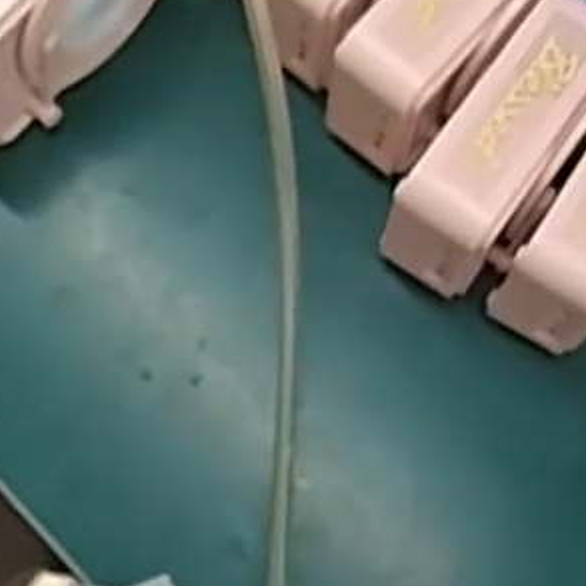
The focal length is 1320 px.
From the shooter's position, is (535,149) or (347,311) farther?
(347,311)

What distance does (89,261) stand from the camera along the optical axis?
0.65m

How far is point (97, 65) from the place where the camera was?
0.66 metres

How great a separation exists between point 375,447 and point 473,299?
8.5cm

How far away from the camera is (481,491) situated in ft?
2.04

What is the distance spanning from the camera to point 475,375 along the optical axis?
0.63 metres

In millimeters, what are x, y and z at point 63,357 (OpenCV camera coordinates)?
(-111, 31, 639)

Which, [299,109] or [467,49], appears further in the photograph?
[299,109]

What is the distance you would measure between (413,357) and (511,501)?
83mm

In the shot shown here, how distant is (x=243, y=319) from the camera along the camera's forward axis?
0.63 m

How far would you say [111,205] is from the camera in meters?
0.66

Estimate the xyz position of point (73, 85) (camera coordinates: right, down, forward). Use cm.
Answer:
(-10.9, -10.3, 66.1)

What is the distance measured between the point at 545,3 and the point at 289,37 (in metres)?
0.12

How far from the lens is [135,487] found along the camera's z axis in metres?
0.62

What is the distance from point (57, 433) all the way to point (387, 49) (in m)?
0.24

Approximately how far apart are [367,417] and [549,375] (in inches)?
3.49

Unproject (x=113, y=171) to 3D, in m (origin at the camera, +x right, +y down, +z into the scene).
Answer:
(-0.090, -0.061, 0.660)

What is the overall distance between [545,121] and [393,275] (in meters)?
0.12

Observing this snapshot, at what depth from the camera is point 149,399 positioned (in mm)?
628

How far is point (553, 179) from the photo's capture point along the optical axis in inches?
22.00

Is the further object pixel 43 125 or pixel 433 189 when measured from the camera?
pixel 43 125
